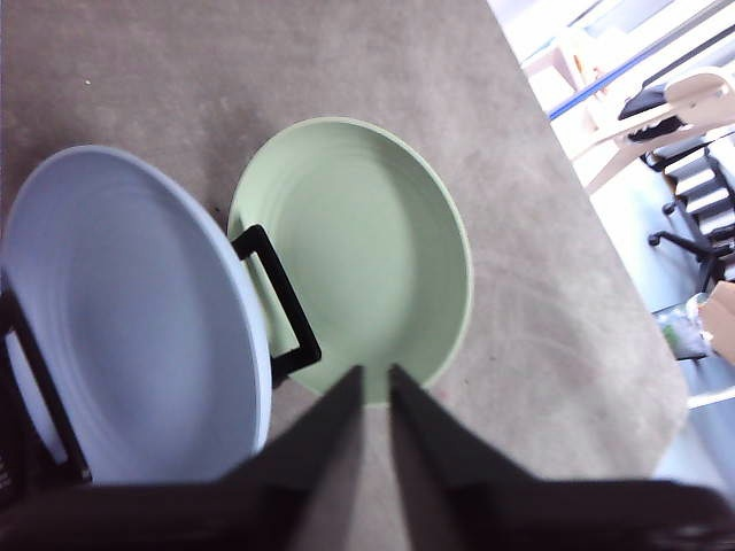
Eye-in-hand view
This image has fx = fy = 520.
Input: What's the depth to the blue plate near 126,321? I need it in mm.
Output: 297
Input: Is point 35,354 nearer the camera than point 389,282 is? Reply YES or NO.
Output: YES
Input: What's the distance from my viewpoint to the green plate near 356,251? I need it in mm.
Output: 368
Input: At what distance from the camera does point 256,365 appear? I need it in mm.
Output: 236
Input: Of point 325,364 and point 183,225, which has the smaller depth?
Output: point 183,225
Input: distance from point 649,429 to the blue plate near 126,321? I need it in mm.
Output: 682
